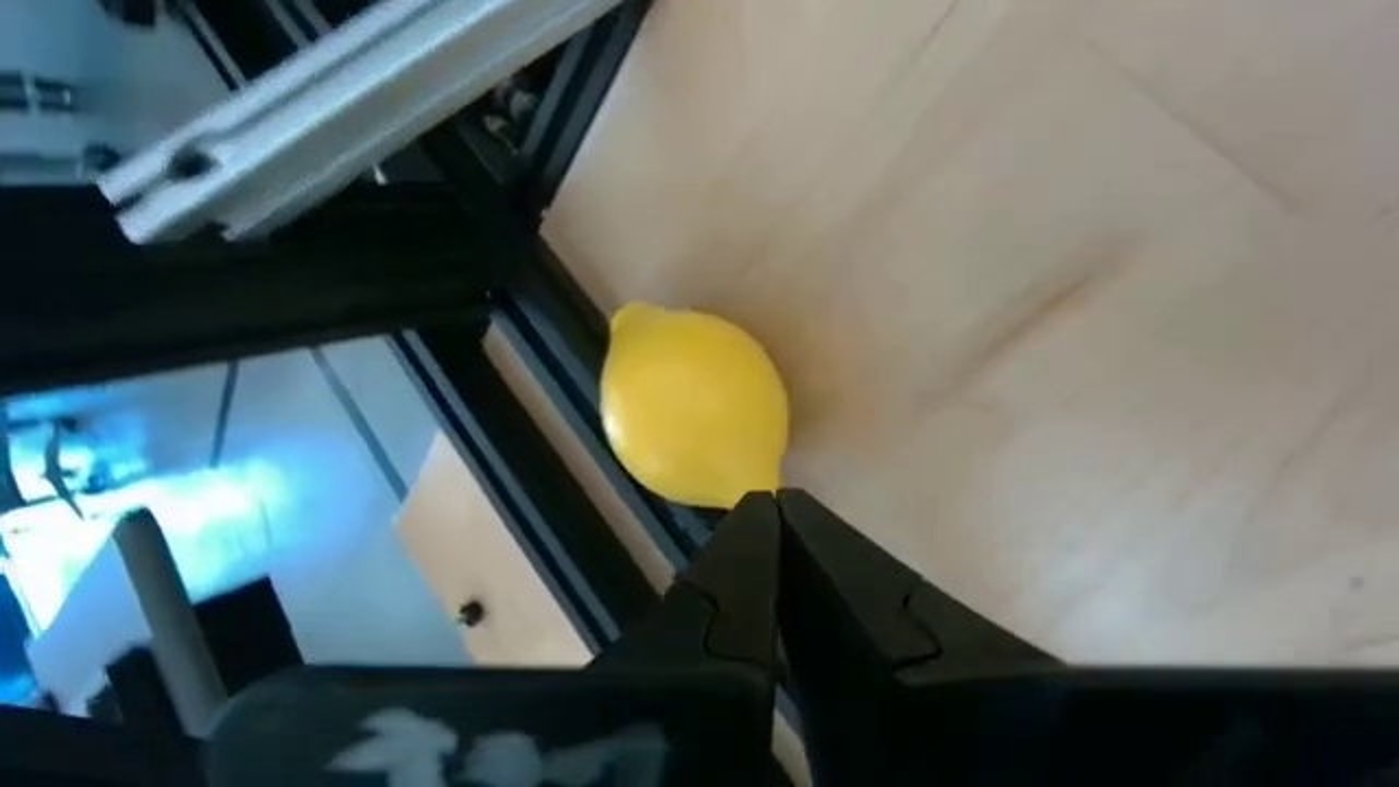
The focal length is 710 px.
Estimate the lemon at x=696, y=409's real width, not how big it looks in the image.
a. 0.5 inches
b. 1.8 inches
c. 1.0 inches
b
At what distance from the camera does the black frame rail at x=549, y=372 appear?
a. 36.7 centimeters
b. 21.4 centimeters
b
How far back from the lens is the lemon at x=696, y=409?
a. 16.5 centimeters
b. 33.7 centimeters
a
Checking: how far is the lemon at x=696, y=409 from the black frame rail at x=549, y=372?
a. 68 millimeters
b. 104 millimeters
a
